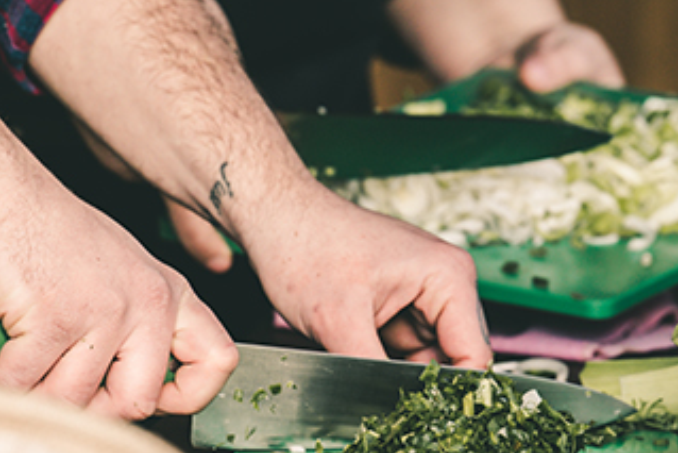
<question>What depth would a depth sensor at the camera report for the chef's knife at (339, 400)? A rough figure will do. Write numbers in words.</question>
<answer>seventy-nine centimetres</answer>
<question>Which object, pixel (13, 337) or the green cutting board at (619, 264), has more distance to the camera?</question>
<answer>the green cutting board at (619, 264)</answer>
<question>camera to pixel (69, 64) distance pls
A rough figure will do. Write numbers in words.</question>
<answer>ninety centimetres</answer>
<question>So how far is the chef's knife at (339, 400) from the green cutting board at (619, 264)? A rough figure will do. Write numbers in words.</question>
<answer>twenty-three centimetres</answer>
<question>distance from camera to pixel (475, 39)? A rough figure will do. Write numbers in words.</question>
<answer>one hundred thirty centimetres</answer>
